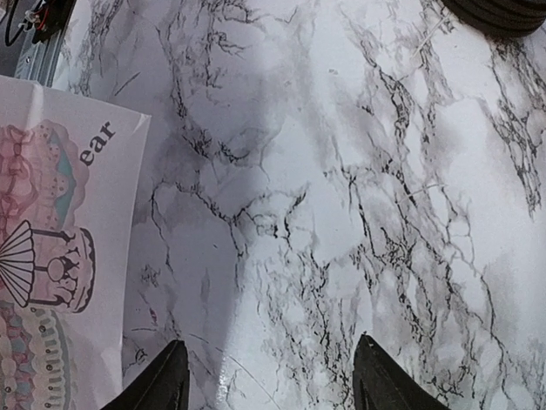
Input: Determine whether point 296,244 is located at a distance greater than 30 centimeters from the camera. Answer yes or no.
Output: No
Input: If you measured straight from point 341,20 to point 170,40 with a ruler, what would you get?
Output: ~13.0 centimeters
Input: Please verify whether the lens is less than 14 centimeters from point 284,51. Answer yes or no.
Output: No
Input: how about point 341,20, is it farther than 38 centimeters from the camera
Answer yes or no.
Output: No
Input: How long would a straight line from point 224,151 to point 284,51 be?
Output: ~7.5 centimeters
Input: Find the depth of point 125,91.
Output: ~20.7 centimeters
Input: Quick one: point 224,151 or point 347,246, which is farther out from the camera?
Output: Point 224,151
